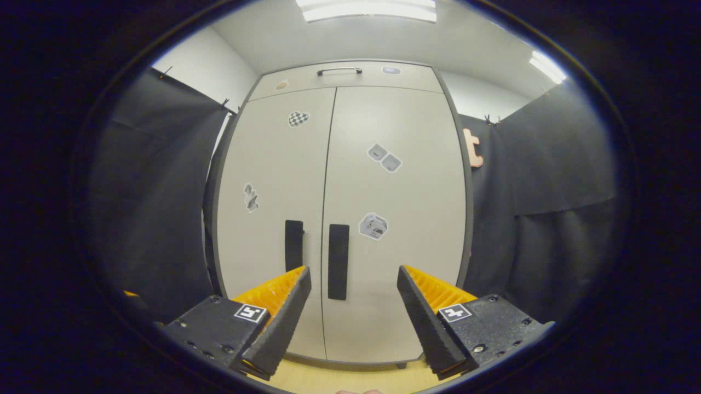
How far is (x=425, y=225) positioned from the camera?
0.275 metres

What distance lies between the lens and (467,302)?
0.067 metres

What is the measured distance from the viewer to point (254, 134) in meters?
0.327

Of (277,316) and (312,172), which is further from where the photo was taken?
(312,172)

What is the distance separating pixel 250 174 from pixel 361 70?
0.391 meters

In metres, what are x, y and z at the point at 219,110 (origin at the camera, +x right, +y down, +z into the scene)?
(-0.950, -0.743, 0.818)

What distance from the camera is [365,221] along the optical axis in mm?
287

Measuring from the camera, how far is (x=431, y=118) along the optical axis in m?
0.294

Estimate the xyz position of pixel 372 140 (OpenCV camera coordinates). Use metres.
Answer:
(0.037, -0.125, 0.302)

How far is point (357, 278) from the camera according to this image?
279 mm

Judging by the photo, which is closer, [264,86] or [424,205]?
[424,205]

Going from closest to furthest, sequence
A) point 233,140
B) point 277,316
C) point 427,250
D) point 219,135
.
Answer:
1. point 277,316
2. point 427,250
3. point 233,140
4. point 219,135

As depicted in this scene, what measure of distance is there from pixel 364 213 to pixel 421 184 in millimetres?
115

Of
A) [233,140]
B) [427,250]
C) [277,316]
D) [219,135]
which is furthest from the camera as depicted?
[219,135]

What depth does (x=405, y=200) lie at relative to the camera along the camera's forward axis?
28.4 cm

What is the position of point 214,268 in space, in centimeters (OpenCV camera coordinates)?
(-84.8, 47.0, 75.8)

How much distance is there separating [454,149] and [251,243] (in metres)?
0.452

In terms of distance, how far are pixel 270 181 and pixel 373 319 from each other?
36.8cm

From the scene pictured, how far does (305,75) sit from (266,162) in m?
0.297

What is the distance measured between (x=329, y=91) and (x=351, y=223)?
336mm

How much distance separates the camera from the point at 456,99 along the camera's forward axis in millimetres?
881

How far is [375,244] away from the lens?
28.2 cm
